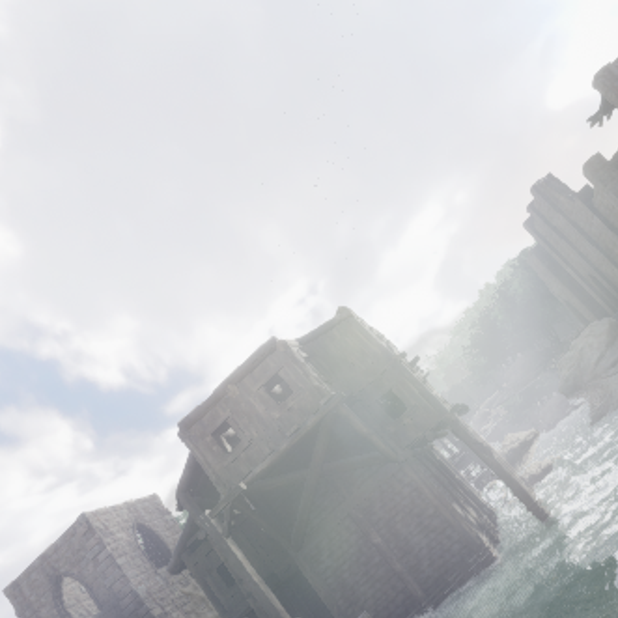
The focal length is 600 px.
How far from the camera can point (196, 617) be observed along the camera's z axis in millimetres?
32011

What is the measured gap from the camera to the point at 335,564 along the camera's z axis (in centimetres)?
2056

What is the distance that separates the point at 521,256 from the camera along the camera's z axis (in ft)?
229

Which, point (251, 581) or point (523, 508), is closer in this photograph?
point (251, 581)

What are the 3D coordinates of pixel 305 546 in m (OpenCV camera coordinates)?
(0.02, 8.31, 20.96)

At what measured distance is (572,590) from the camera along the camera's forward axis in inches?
443

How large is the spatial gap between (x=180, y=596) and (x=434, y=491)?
18.6 meters

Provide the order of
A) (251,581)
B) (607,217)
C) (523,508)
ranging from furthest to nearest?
(607,217), (523,508), (251,581)

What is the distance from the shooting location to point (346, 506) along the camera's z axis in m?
20.8

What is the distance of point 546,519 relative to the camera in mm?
18443

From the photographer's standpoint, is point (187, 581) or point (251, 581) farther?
point (187, 581)

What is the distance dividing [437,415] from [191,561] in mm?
11872

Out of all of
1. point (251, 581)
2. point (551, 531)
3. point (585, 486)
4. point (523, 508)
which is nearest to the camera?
point (251, 581)

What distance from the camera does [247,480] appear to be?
783 inches

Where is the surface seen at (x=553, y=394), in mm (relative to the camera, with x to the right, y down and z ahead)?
(23881, 8397, 54644)

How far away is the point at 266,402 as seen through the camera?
20.4 m

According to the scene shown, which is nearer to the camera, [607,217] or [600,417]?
[600,417]

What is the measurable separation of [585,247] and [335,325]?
32.7m

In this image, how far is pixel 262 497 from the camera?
21893 millimetres

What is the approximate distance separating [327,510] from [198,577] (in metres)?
7.13

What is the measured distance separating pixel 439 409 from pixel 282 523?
688cm

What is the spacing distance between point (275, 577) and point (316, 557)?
11.6ft

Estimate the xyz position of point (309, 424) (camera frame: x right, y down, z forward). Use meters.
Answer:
(0.15, 3.79, 19.59)
